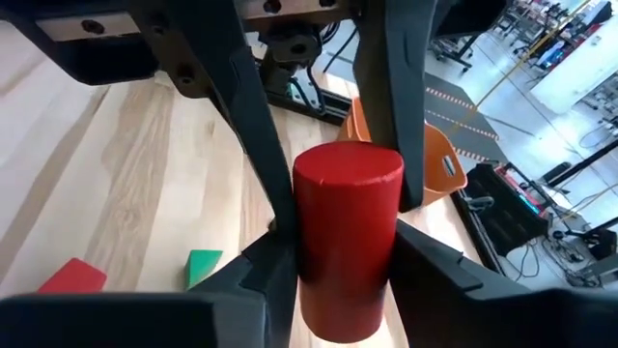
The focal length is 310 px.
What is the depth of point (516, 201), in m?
1.876
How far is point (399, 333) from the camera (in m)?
0.354
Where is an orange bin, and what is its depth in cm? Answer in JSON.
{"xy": [445, 175], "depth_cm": 52.7}
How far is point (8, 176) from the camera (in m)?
0.275
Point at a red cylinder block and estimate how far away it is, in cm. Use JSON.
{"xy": [349, 172], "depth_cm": 7.7}
